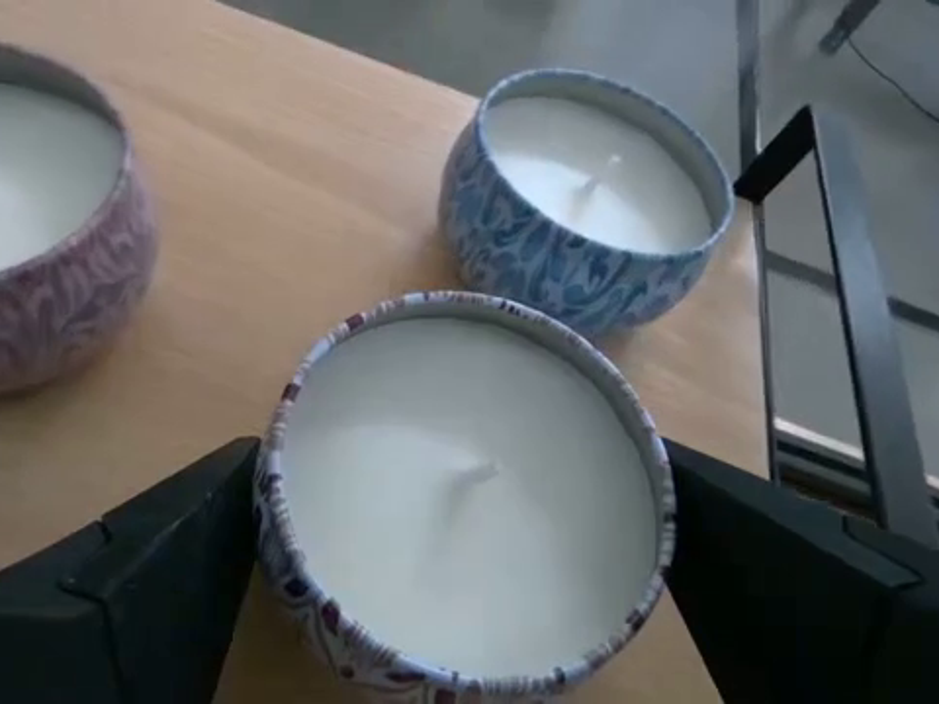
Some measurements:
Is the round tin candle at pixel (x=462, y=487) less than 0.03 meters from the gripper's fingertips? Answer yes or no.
yes

